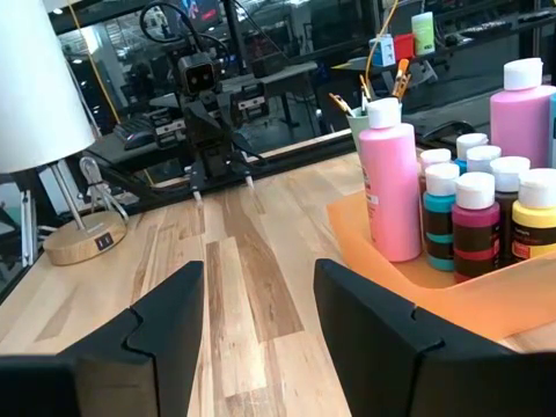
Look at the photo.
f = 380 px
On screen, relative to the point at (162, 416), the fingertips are higher.
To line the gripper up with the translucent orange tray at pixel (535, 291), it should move 8.0 in right and 3.5 in down.
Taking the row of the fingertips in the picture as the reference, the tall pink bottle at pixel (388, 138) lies above it.
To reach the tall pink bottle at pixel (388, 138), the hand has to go right.
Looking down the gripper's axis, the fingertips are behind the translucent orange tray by 5.0 in.
